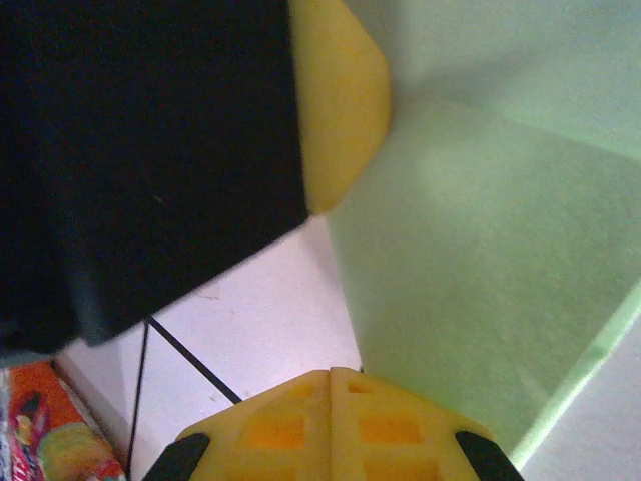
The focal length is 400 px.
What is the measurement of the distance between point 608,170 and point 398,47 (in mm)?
48

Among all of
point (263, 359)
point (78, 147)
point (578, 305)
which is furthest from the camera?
point (263, 359)

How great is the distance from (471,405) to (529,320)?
2.2cm

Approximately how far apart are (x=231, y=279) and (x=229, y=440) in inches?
2.76

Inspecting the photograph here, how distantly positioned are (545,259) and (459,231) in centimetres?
1.6

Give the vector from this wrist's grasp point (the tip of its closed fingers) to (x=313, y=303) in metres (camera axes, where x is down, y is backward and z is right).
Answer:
(-0.019, -0.013, -0.004)

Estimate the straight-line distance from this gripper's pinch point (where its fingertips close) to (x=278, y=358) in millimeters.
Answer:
28

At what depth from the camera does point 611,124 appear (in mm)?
63

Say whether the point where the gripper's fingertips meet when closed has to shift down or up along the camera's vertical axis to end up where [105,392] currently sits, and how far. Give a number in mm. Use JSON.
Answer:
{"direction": "down", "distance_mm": 40}

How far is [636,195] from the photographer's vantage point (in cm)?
6.2

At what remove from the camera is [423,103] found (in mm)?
83

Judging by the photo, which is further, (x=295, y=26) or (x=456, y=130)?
(x=456, y=130)

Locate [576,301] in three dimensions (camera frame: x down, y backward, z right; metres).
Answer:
(0.010, -0.068, 0.045)

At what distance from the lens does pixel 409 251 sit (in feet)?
0.288

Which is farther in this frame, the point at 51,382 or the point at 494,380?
the point at 51,382

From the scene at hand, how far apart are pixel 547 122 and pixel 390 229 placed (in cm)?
3.7

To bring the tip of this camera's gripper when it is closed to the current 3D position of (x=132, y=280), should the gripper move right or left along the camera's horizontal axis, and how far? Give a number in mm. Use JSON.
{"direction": "left", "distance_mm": 26}

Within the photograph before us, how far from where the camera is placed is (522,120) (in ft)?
0.234

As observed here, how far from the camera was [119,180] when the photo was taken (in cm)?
4.7

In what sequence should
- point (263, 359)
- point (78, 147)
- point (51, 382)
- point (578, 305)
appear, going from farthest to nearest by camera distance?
1. point (51, 382)
2. point (263, 359)
3. point (578, 305)
4. point (78, 147)

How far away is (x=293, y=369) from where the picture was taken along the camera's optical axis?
0.371 feet

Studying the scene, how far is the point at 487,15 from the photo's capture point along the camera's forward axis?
74 millimetres

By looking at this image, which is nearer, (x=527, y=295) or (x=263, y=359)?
(x=527, y=295)

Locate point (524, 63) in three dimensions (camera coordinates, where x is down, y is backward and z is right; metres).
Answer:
(-0.033, -0.070, 0.037)

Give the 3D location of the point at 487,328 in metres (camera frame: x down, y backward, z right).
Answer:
(0.017, -0.078, 0.033)

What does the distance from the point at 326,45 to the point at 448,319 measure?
0.058 metres

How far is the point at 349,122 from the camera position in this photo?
6.3cm
